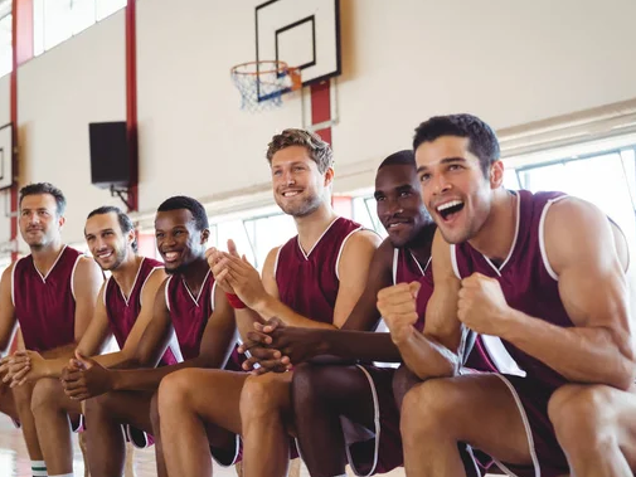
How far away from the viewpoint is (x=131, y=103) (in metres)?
9.32

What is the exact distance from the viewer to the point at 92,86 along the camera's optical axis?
995 cm

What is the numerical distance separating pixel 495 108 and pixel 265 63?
7.81 feet

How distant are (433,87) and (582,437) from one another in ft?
15.8

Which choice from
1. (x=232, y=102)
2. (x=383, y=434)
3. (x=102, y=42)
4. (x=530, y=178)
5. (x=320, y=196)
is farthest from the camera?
(x=102, y=42)

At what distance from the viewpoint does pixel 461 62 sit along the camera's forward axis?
6057 mm

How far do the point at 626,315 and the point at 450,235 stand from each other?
0.44 metres

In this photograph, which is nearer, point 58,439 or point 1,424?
point 58,439

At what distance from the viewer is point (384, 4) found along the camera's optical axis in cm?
665

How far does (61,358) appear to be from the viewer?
357 cm

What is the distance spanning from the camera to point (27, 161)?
11.1 metres

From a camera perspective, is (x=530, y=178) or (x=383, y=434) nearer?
(x=383, y=434)

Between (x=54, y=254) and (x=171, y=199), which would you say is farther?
(x=54, y=254)

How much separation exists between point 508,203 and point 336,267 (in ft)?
2.87

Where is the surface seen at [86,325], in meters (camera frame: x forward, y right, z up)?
(3.85, -1.06, -0.40)

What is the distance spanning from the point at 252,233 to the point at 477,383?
6.88 metres

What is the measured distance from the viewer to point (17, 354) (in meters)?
3.32

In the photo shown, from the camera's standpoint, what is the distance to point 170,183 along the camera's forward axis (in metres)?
8.77

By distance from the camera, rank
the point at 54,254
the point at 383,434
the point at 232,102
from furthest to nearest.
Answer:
the point at 232,102, the point at 54,254, the point at 383,434

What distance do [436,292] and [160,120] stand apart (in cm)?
718

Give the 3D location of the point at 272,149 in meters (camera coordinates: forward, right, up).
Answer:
(2.98, -0.16, 0.32)

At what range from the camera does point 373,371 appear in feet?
7.94

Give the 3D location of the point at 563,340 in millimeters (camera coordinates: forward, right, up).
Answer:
(1718, 499, -207)
